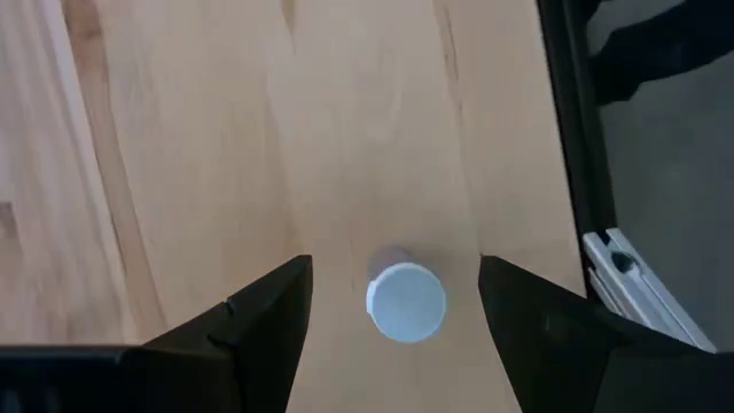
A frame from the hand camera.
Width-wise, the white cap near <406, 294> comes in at 3 cm.
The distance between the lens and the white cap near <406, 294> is 13 cm.
